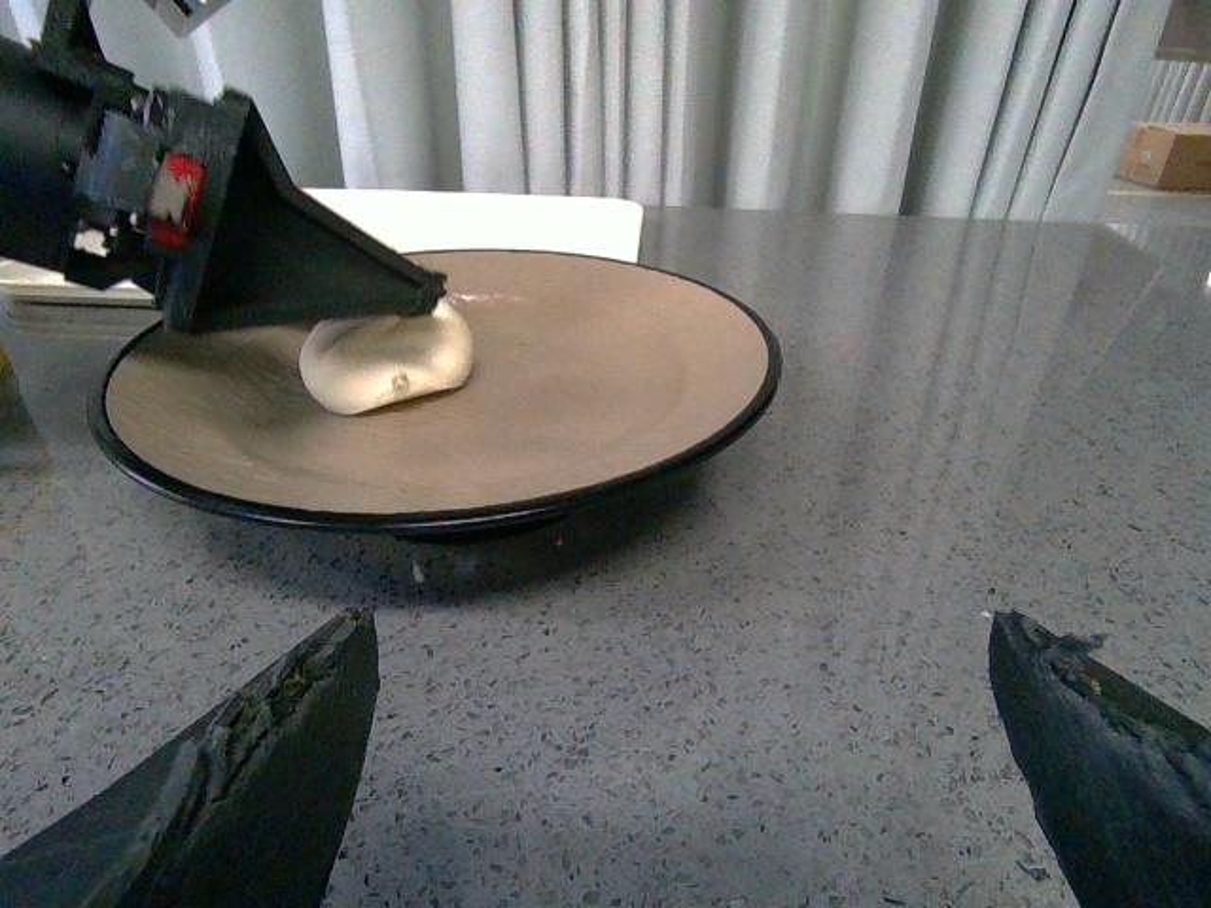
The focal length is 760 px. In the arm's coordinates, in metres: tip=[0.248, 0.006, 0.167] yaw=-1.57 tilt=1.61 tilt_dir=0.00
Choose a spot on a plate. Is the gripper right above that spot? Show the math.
Plate: pixel (765, 366)
Where the gripper would land: below the image
Gap right in the image ~ 0.042 m
Gap up in the image ~ 0.147 m
Image right, in the arm's axes = (cos(yaw), sin(yaw)) = (cos(-1.57), sin(-1.57)) = (0.001, -1.000)
Image up, in the arm's axes = (-sin(yaw), cos(yaw)) = (1.000, 0.001)
Move = gap right * image right + gap up * image up = 0.042 * (0.001, -1.000) + 0.147 * (1.000, 0.001) = (0.147, -0.042) m
Target = tip + move = (0.248, 0.006) + (0.147, -0.042) = (0.395, -0.036) m
Distance to move = sqrt(0.147**2 + (-0.042)**2) = 0.153 m
Lined up (within 0.02 m)? 0.153 >= 0.02, so no
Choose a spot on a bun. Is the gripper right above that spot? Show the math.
Bun: pixel (390, 362)
Where the gripper would land: below the image
Gap right in the image ~ -0.081 m
Gap up in the image ~ 0.163 m
Image right, in the arm's axes = (cos(yaw), sin(yaw)) = (cos(-1.57), sin(-1.57)) = (0.001, -1.000)
Image up, in the arm's axes = (-sin(yaw), cos(yaw)) = (1.000, 0.001)
Move = gap right * image right + gap up * image up = -0.081 * (0.001, -1.000) + 0.163 * (1.000, 0.001) = (0.163, 0.081) m
Target = tip + move = (0.248, 0.006) + (0.163, 0.081) = (0.411, 0.087) m
Distance to move = sqrt(0.163**2 + 0.081**2) = 0.182 m
Lined up (within 0.02 m)? 0.182 >= 0.02, so no
